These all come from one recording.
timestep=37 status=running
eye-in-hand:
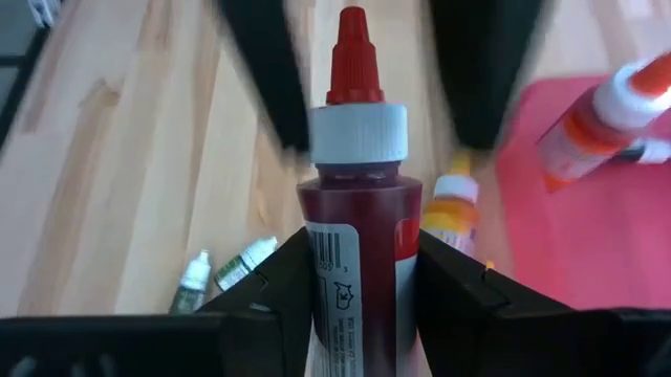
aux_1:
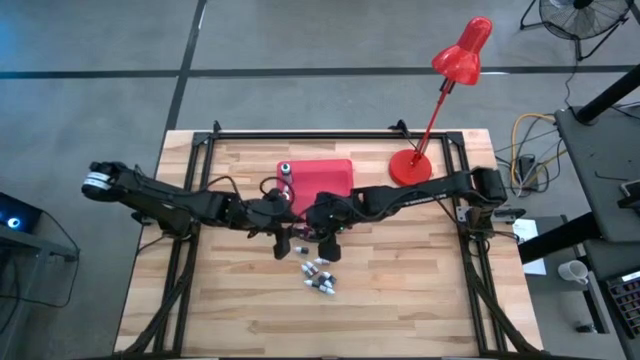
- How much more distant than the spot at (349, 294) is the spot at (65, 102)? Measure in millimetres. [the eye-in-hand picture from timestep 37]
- Something like 235 millimeters.
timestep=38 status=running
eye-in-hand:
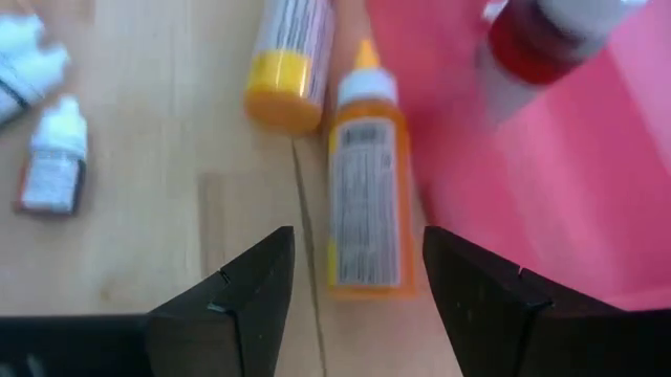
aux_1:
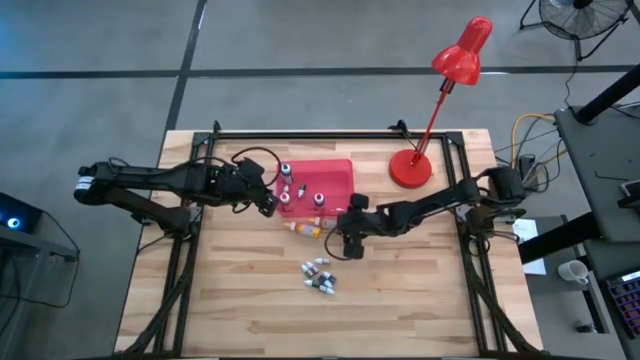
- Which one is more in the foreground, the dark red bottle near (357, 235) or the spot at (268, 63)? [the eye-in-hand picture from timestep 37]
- The spot at (268, 63), I think.
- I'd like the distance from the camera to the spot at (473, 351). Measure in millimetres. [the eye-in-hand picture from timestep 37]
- Somewhere near 64 millimeters.
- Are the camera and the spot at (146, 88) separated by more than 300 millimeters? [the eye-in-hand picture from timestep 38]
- No
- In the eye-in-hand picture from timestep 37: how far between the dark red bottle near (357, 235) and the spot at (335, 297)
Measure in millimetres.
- Roughly 16 millimeters.
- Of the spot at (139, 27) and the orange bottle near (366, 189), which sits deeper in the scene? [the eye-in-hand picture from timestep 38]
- It's the spot at (139, 27).
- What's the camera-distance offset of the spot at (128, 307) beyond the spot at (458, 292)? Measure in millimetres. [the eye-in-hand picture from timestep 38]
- Around 45 millimeters, I think.
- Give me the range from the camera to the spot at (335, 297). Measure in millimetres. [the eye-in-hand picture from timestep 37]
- 80 millimeters from the camera.
